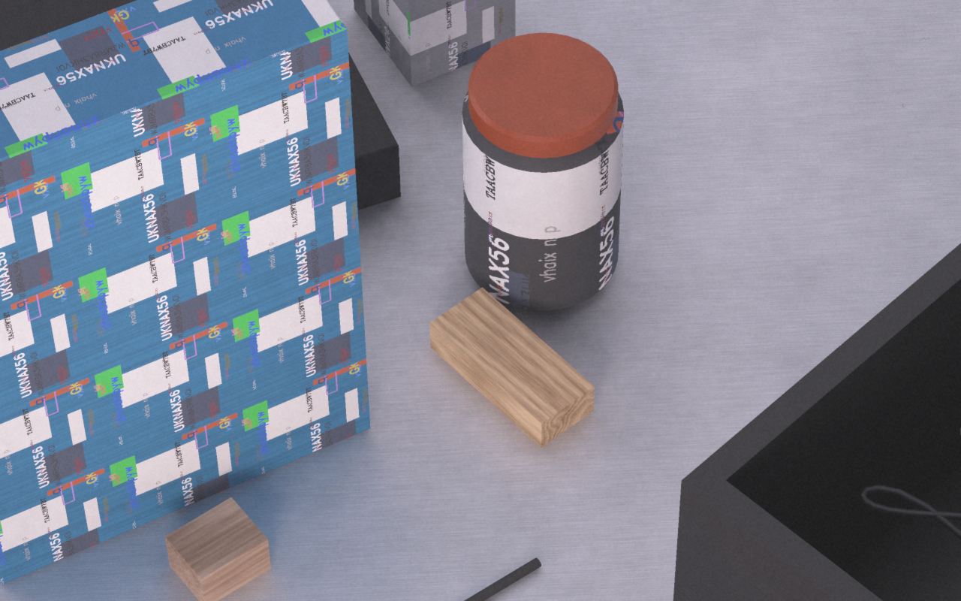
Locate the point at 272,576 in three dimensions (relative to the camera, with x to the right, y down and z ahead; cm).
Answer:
(-9.9, 13.1, 151.8)

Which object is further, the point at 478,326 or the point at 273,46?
the point at 478,326

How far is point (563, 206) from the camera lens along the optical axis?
1.551 metres

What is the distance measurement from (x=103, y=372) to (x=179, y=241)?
80mm

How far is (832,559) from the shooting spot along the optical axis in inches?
58.82

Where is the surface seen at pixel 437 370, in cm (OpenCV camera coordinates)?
(-2.2, 3.5, 159.6)

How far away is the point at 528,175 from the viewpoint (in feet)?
5.030

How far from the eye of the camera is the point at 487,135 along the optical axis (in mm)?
1533

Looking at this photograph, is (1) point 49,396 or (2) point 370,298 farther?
(2) point 370,298

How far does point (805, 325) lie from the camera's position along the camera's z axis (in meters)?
1.612

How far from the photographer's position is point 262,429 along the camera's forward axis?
152.9cm

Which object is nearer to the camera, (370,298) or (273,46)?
(273,46)

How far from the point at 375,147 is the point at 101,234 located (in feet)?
0.952

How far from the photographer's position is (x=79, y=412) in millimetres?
1451

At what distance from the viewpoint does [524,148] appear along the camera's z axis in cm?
152.4

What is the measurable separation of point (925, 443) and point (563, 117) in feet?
0.758

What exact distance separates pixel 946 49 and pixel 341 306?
423 millimetres
